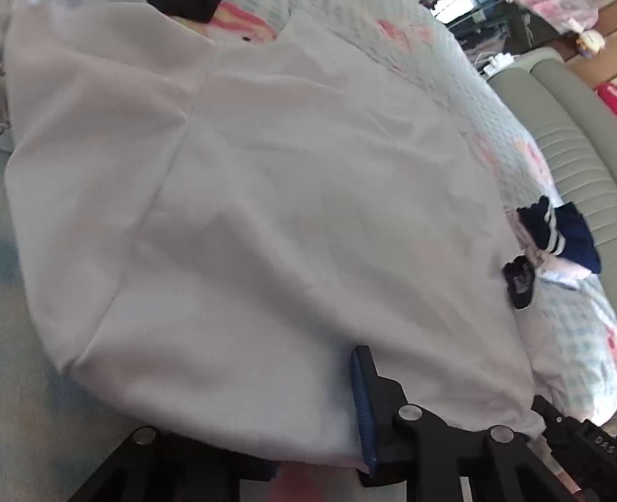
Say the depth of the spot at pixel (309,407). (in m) 0.087 m from the camera.
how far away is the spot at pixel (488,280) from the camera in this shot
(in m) Estimated at 0.228 m.
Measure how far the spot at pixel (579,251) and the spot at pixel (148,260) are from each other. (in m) Roughly 0.575 m.
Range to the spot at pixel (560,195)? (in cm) Around 73.7 cm.
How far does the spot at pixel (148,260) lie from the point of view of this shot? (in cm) Somewhere near 7.8 cm.
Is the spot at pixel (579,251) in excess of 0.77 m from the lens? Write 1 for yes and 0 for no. 0
